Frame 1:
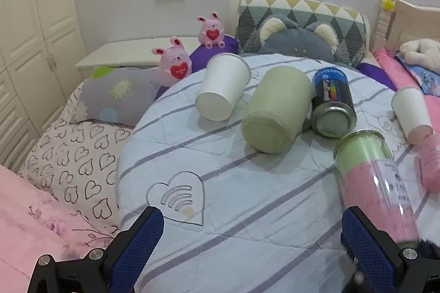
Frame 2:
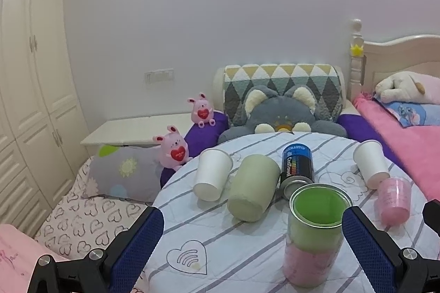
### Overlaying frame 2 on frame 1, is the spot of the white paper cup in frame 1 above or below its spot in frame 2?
above

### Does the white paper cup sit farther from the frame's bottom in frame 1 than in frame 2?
yes

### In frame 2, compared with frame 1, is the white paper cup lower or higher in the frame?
lower

